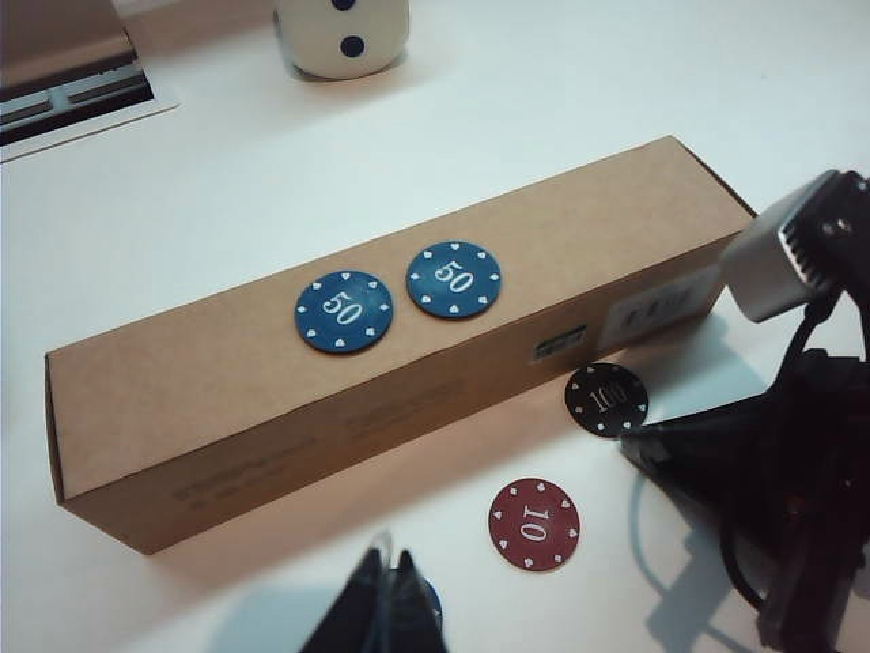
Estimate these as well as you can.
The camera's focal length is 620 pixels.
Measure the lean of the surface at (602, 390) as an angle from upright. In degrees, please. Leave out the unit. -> 90
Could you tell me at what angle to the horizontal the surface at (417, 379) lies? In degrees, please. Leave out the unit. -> 87
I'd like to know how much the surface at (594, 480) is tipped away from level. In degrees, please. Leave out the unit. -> 0
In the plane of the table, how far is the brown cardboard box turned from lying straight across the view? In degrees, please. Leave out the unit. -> 24
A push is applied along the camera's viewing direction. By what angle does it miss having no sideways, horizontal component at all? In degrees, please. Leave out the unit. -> 32
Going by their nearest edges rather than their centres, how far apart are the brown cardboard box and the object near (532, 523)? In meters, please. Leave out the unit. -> 0.035
